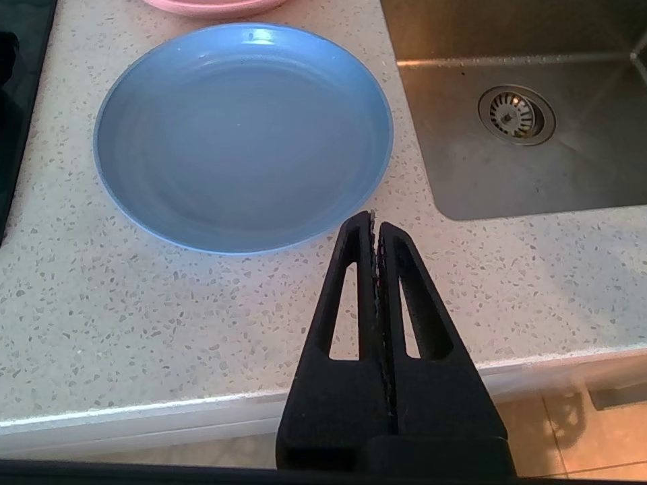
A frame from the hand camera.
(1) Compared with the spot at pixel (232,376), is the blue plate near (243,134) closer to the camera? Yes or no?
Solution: no
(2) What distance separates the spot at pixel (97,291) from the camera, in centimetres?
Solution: Looks like 25.2 centimetres.
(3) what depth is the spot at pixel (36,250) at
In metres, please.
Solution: Roughly 0.260 metres from the viewpoint.
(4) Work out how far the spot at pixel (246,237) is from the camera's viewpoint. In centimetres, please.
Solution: 26.5 centimetres, roughly.
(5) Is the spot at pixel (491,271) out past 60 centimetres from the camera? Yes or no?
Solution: no
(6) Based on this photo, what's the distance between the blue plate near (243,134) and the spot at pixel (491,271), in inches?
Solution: Straight line: 7.6 inches.
